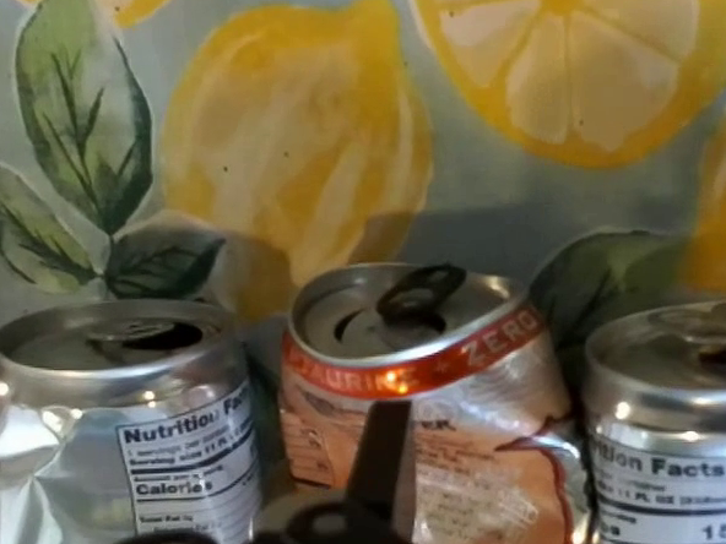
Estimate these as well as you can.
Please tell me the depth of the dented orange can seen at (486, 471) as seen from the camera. ~193 millimeters.
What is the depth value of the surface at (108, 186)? ~254 millimeters.
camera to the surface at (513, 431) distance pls ~183 millimeters.
